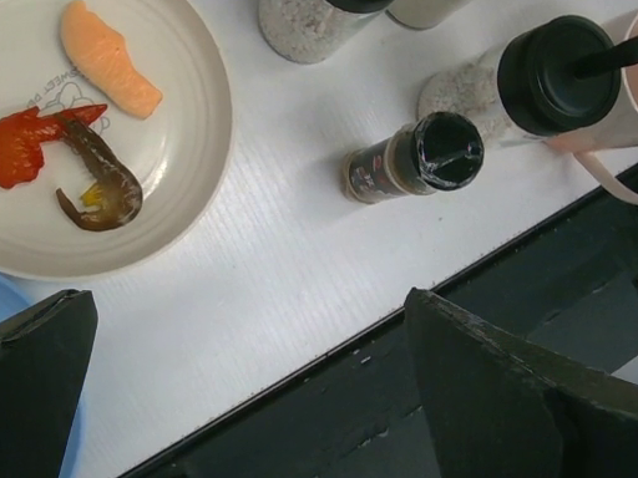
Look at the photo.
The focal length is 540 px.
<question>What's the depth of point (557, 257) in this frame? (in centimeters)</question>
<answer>44.4 centimeters</answer>
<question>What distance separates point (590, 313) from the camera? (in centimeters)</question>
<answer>45.4 centimeters</answer>
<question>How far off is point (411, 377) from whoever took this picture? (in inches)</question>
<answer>15.8 inches</answer>
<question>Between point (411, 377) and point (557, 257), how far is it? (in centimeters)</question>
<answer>15.2 centimeters</answer>
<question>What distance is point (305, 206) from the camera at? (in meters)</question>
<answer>0.370 meters</answer>
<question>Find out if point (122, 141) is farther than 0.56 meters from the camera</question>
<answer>Nope</answer>
